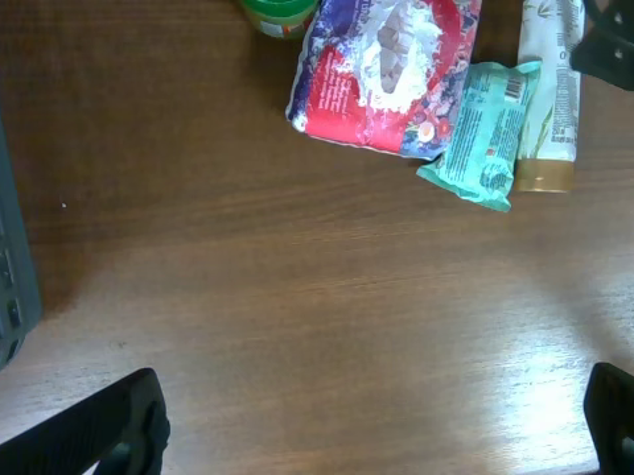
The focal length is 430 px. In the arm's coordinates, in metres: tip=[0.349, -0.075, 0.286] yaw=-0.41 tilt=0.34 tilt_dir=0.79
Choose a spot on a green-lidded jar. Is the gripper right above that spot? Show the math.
Green-lidded jar: pixel (280, 21)
Going straight down, the gripper lands at: (335, 230)
Offset right in the picture: about -0.040 m
Offset up in the picture: about 0.156 m
Picture right, in the arm's axes = (cos(yaw), sin(yaw)) = (cos(-0.41), sin(-0.41)) = (0.917, -0.399)
Picture up, in the arm's axes = (-sin(yaw), cos(yaw)) = (0.399, 0.917)
Move = offset right * picture right + offset up * picture up = -0.040 * (0.917, -0.399) + 0.156 * (0.399, 0.917) = (0.026, 0.159) m
Goal = tip + move = (0.349, -0.075) + (0.026, 0.159) = (0.375, 0.084) m
Distance to move = sqrt(0.026^2 + 0.159^2) = 0.161 m
Lined up (within 0.02 m)? 0.161 >= 0.02, so no
